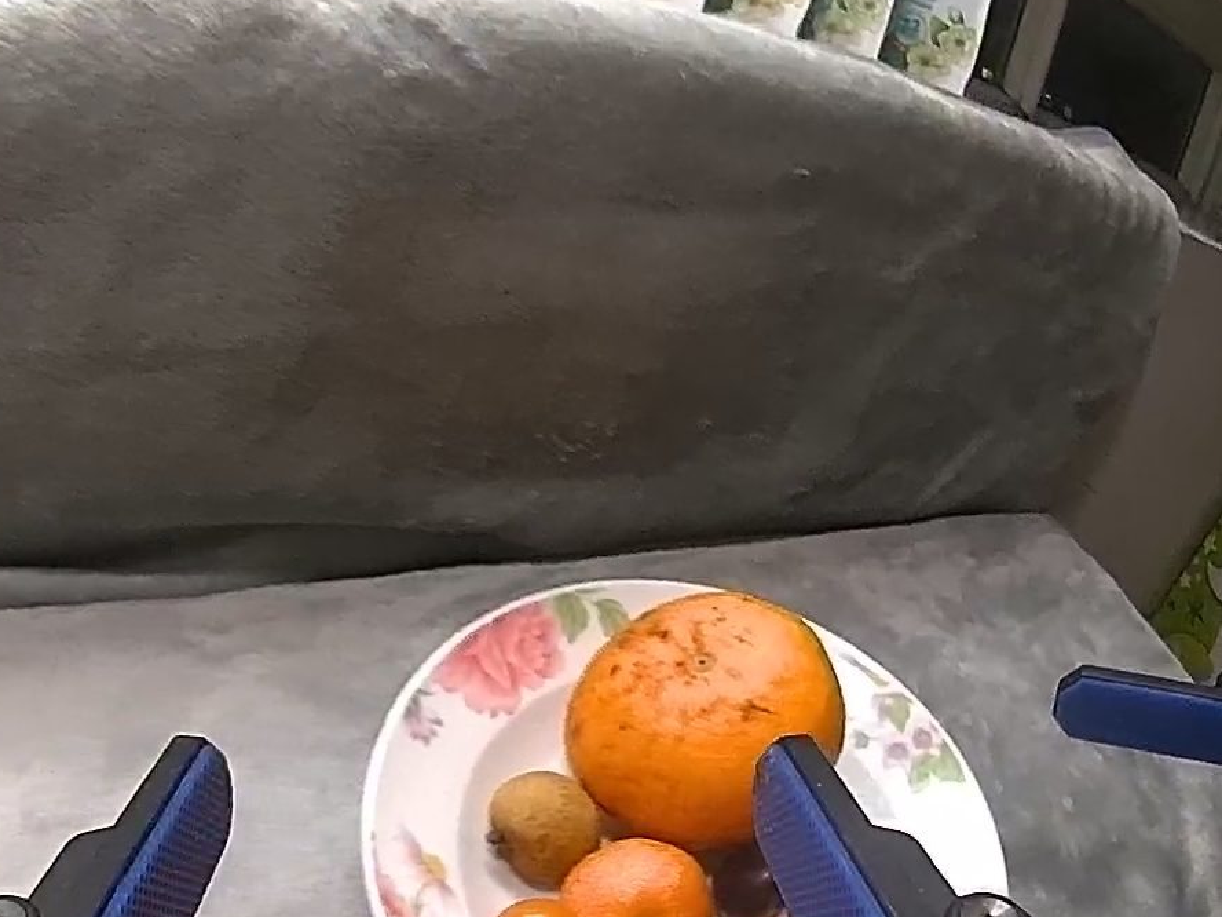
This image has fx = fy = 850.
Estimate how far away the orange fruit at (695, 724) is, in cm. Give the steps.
True size ≈ 6.9 cm
Edges: (607, 810), (801, 621)
Size in the image = √((801 − 607)² + (810 − 621)²) = 271 px
Depth = focal length × true size / size in the image = 850 × 6.9 / 271 = 21.6 cm
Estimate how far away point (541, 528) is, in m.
0.312
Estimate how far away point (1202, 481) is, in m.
0.502
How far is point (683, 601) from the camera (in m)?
0.223
